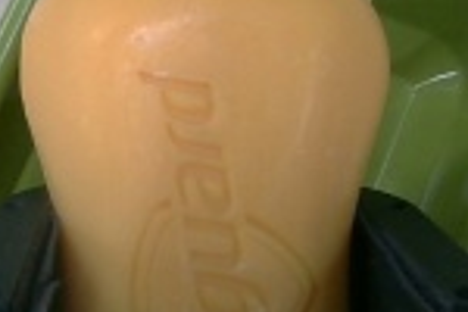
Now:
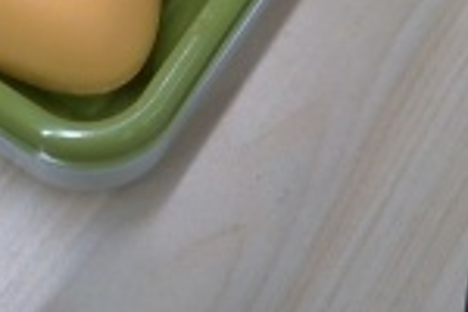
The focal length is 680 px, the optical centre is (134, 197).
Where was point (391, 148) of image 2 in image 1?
out of view
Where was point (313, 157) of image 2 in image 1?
out of view
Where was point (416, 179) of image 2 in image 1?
out of view
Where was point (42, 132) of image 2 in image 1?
out of view
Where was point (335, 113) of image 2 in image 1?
out of view
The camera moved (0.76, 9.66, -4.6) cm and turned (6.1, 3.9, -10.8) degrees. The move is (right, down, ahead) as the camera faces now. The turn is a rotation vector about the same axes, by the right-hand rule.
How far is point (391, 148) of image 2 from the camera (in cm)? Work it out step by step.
Match in image 1: out of view, so can't triangulate
Depth: about 17.9 cm
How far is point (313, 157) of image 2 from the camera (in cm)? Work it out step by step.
Match in image 1: out of view, so can't triangulate
Depth: about 17.7 cm
